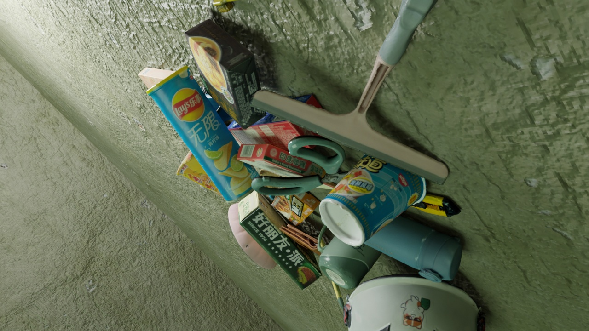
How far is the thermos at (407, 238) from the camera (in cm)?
63.4
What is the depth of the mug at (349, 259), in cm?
75.0
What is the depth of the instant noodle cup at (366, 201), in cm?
52.8
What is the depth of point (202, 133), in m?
0.614
